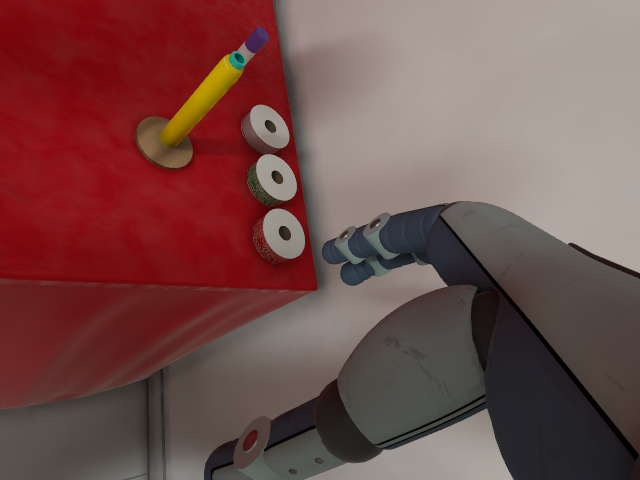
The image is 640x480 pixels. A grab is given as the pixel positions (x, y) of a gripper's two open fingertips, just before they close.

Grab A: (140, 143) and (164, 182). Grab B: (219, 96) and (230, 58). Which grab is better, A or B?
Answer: B

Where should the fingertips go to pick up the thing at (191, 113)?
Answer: [[208, 58], [240, 90]]

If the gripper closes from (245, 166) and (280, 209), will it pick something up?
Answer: Yes

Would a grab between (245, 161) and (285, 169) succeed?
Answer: Yes

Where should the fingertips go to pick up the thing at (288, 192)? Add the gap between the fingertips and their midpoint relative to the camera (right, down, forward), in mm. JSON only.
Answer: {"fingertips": [[246, 172], [288, 201]], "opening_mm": 90, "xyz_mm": [-87, -87, 667]}

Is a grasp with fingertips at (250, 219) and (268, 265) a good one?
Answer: Yes

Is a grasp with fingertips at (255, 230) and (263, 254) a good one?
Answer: No

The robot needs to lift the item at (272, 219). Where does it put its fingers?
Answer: [[266, 212], [287, 263]]

